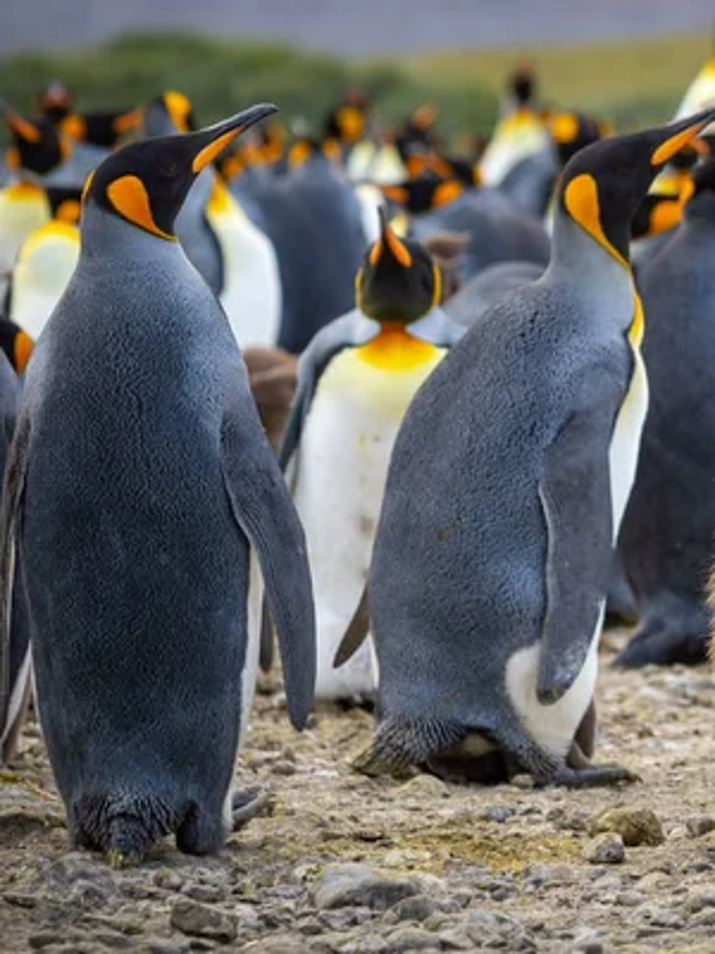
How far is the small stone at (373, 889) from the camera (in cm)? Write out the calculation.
Opposite edges: (314, 888), (421, 888)
True span ~ 17.4 cm
Span in pixels = 421 - 314 = 107 px
Focal length ~ 4520 px
Distance = focal length * true span / span in pixels = 4520 * 17.4 / 107 = 735.0 cm
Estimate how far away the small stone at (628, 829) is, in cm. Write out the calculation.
Opposite edges: (592, 827), (663, 831)
True span ~ 13.5 cm
Span in pixels = sqrt((663 - 592)**2 + (831 - 827)**2) = 71 px
Distance = focal length * true span / span in pixels = 4520 * 13.5 / 71 = 859.4 cm
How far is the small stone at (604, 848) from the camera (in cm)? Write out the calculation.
Opposite edges: (583, 849), (626, 849)
True span ~ 7.7 cm
Span in pixels = 626 - 583 = 43 px
Distance = focal length * true span / span in pixels = 4520 * 7.7 / 43 = 809.4 cm
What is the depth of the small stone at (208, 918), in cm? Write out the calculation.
Opposite edges: (169, 913), (238, 930)
True span ~ 10.8 cm
Span in pixels = sqrt((238 - 169)**2 + (930 - 913)**2) = 71 px
Distance = focal length * true span / span in pixels = 4520 * 10.8 / 71 = 687.5 cm
